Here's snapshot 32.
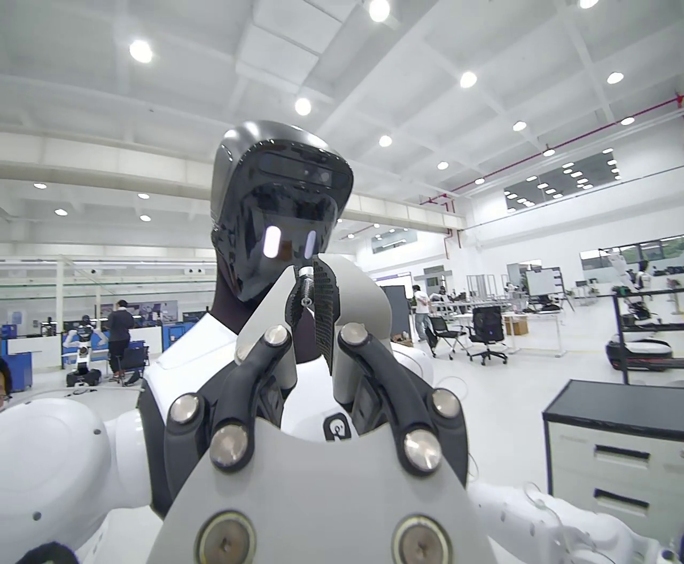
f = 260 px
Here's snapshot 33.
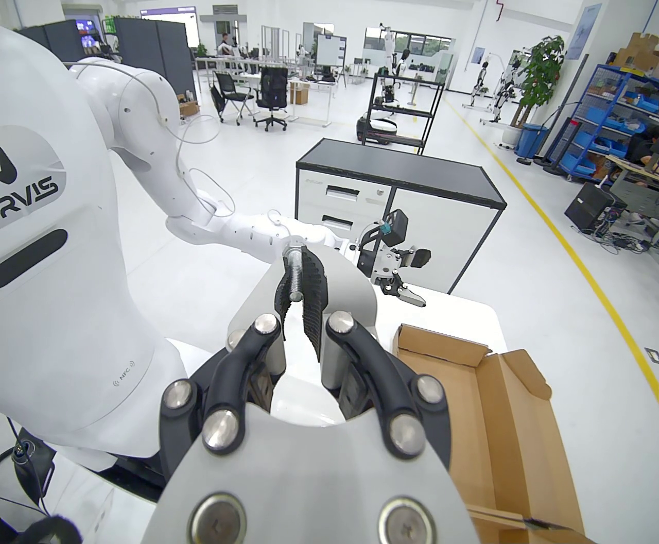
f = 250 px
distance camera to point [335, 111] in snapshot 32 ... 13 feet
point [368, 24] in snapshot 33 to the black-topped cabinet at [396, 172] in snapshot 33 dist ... 20 feet
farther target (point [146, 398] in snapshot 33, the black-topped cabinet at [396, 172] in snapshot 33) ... the black-topped cabinet at [396, 172] in snapshot 33
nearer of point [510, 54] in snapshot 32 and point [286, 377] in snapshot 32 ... point [286, 377] in snapshot 32
